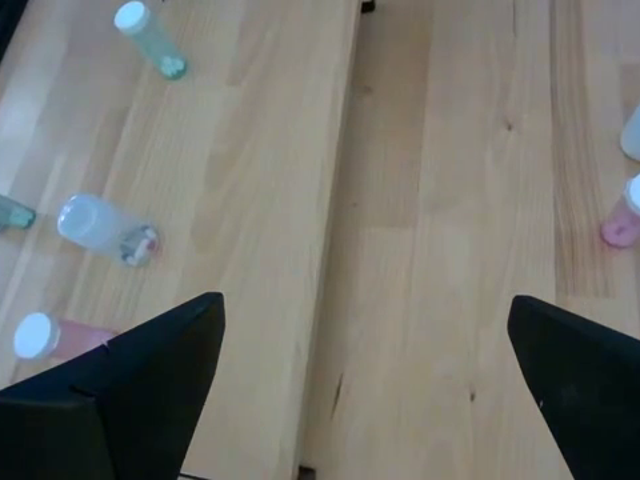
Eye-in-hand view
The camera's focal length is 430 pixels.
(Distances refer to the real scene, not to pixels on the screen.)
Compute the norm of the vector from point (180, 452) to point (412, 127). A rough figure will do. approximately 32cm
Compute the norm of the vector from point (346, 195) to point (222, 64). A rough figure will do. approximately 16cm
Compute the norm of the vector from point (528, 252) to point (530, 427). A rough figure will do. approximately 11cm
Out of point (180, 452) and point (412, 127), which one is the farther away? point (412, 127)
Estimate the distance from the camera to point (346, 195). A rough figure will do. approximately 35cm
